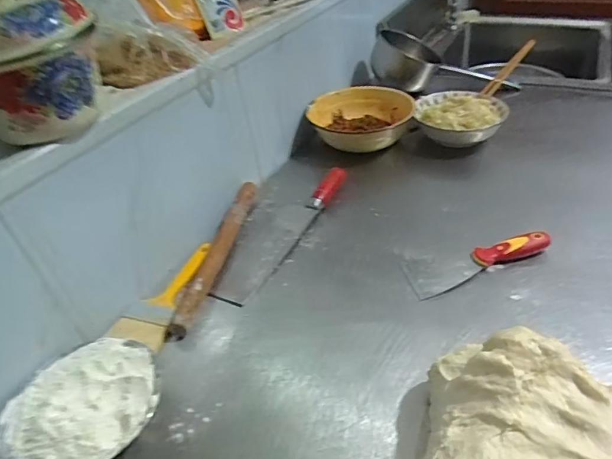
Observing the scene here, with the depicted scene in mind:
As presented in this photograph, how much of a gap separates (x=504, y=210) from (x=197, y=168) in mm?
486

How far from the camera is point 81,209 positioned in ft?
1.79

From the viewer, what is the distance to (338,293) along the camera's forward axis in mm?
599

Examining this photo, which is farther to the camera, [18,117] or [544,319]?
[544,319]

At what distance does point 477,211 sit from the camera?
0.71 meters

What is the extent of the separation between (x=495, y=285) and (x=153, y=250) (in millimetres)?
482

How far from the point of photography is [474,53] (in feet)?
4.79

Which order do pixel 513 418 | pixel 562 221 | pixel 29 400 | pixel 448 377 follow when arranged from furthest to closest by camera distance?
pixel 562 221 → pixel 29 400 → pixel 448 377 → pixel 513 418

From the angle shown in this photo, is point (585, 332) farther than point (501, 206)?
No

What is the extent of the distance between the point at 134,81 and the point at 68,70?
0.15m

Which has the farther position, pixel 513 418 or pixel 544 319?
pixel 544 319

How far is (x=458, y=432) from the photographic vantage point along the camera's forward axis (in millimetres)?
359

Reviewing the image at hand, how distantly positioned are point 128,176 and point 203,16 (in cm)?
29.3

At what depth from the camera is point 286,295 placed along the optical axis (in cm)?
60.8

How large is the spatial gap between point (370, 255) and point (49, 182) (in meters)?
0.40

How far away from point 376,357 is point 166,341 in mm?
255

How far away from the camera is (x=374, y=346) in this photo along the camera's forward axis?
53.1 cm

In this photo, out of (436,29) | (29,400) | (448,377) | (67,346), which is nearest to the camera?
(448,377)

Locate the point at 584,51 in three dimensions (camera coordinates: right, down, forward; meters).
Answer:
(0.906, -0.580, 1.411)

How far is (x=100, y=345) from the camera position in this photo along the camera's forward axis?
0.53m

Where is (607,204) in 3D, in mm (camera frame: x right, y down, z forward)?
(481, -39, 695)

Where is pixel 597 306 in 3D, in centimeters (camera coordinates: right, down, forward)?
(35.1, 9.3, 52.8)

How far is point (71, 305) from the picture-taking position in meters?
0.55
